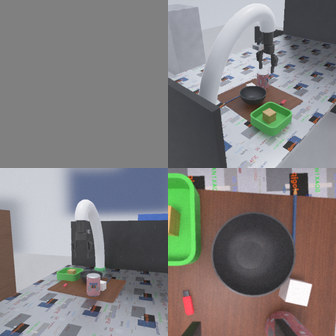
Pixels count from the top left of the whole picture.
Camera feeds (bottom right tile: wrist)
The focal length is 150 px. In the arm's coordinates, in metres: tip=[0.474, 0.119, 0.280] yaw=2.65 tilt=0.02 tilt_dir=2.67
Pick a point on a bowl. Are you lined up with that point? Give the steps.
Bowl: at (253, 254)
Going straight down, the gripper lands at: (235, 288)
Offset right in the picture ≈ 0.040 m
Offset up in the picture ≈ 0.074 m
Picture right, in the arm's axes = (cos(yaw), sin(yaw)) = (cos(2.65), sin(2.65)) = (-0.882, 0.472)
Picture up, in the arm's axes = (-sin(yaw), cos(yaw)) = (-0.472, -0.882)
Move = offset right · picture right + offset up · picture up = 0.040 · (-0.882, 0.472) + 0.074 · (-0.472, -0.882) = (-0.070, -0.046) m
Target = tip + move = (0.474, 0.119) + (-0.070, -0.046) = (0.404, 0.073) m
Distance to move = √((-0.070)² + (-0.046)²) = 0.084 m
Lined up (within 0.02 m)? 0.084 ≥ 0.02, so no
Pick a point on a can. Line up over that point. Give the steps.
Can: at (294, 326)
Going straight down, the gripper lands at: (235, 288)
Offset right in the picture ≈ 0.098 m
Offset up in the picture ≈ -0.052 m
Picture right, in the arm's axes = (cos(yaw), sin(yaw)) = (cos(2.65), sin(2.65)) = (-0.882, 0.472)
Picture up, in the arm's axes = (-sin(yaw), cos(yaw)) = (-0.472, -0.882)
Move = offset right · picture right + offset up · picture up = 0.098 · (-0.882, 0.472) + (-0.052) · (-0.472, -0.882) = (-0.062, 0.092) m
Target = tip + move = (0.474, 0.119) + (-0.062, 0.092) = (0.412, 0.211) m
Distance to move = √((-0.062)² + 0.092²) = 0.111 m
Lined up before moving (within 0.02 m)? 0.111 ≥ 0.02, so no
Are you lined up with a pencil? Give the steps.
Pencil: at (294, 215)
Going straight down, the gripper lands at: (235, 288)
Offset right in the picture ≈ 0.131 m
Offset up in the picture ≈ 0.156 m
Picture right, in the arm's axes = (cos(yaw), sin(yaw)) = (cos(2.65), sin(2.65)) = (-0.882, 0.472)
Picture up, in the arm's axes = (-sin(yaw), cos(yaw)) = (-0.472, -0.882)
Move = offset right · picture right + offset up · picture up = 0.131 · (-0.882, 0.472) + 0.156 · (-0.472, -0.882) = (-0.189, -0.076) m
Target = tip + move = (0.474, 0.119) + (-0.189, -0.076) = (0.285, 0.043) m
Distance to move = √((-0.189)² + (-0.076)²) = 0.204 m
Lined up (within 0.02 m)? 0.204 ≥ 0.02, so no
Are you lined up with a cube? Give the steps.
Cube: at (295, 292)
Going straight down, the gripper lands at: (235, 288)
Offset right in the picture ≈ 0.116 m
Offset up in the picture ≈ -0.001 m
Picture right, in the arm's axes = (cos(yaw), sin(yaw)) = (cos(2.65), sin(2.65)) = (-0.882, 0.472)
Picture up, in the arm's axes = (-sin(yaw), cos(yaw)) = (-0.472, -0.882)
Move = offset right · picture right + offset up · picture up = 0.116 · (-0.882, 0.472) + (-0.001) · (-0.472, -0.882) = (-0.102, 0.056) m
Target = tip + move = (0.474, 0.119) + (-0.102, 0.056) = (0.372, 0.175) m
Distance to move = √((-0.102)² + 0.056²) = 0.116 m
Lined up (within 0.02 m)? 0.116 ≥ 0.02, so no
